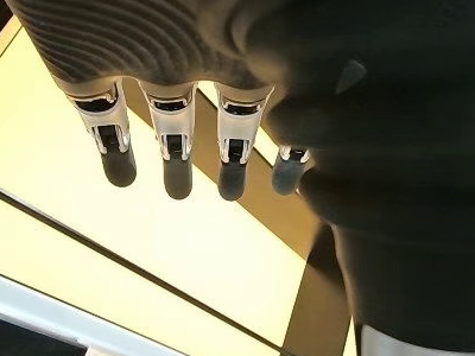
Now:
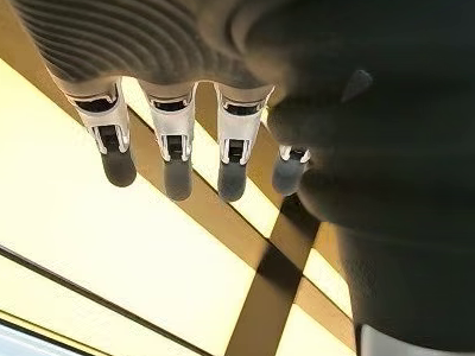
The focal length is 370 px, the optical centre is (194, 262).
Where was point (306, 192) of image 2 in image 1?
on the gripper
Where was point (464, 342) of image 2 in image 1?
on the gripper
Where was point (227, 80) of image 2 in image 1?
on the gripper
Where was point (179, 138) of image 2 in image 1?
on the gripper
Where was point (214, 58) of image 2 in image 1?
on the gripper
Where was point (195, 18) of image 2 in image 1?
on the gripper
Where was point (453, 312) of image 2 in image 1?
on the gripper
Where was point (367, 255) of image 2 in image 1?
on the gripper
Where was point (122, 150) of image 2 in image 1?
on the gripper
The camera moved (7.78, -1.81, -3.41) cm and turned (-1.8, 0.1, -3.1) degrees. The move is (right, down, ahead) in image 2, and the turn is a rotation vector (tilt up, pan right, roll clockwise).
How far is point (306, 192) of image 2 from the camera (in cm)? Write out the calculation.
Same point in image 1: it moves with the camera, so can't triangulate
Depth ≈ 7.0 cm
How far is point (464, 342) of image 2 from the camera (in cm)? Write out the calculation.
Same point in image 1: it moves with the camera, so can't triangulate
Depth ≈ 6.4 cm
